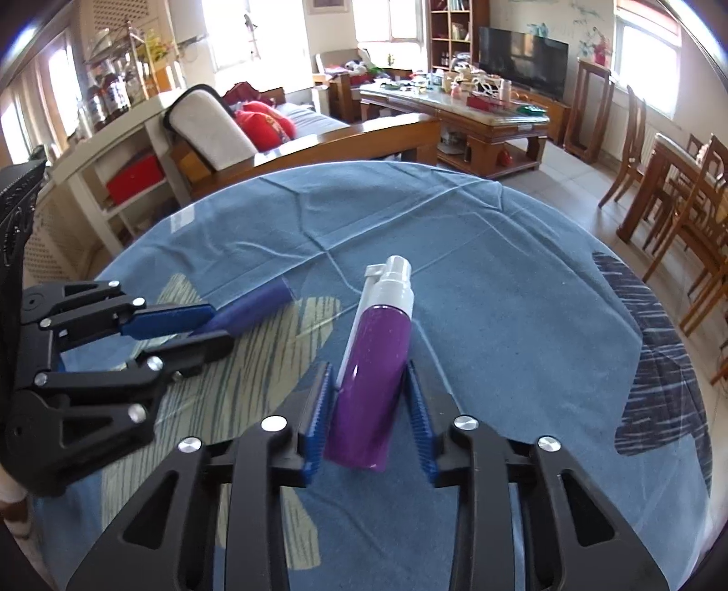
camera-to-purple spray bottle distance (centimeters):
11
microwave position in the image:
No microwave in view
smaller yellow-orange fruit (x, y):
No smaller yellow-orange fruit in view
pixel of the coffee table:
column 460, row 113
